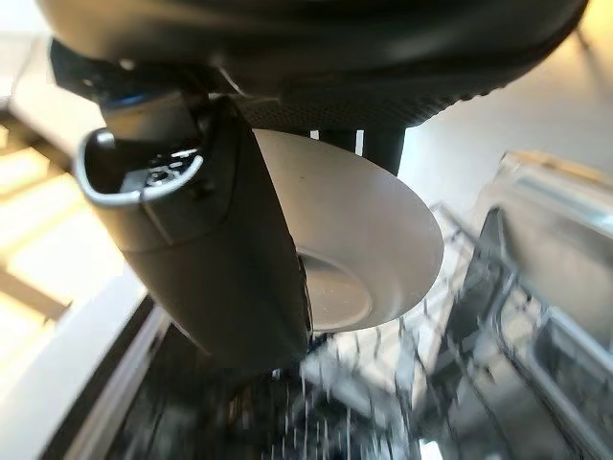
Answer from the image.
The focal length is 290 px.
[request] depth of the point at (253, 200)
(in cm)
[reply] about 6.0 cm
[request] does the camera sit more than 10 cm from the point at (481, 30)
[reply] no
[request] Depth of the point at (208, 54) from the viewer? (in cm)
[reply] about 5.0 cm
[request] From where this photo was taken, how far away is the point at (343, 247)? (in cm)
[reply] about 11.4 cm
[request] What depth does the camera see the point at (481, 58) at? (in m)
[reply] about 0.053 m
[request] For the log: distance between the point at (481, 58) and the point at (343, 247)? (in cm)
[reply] about 7.3 cm
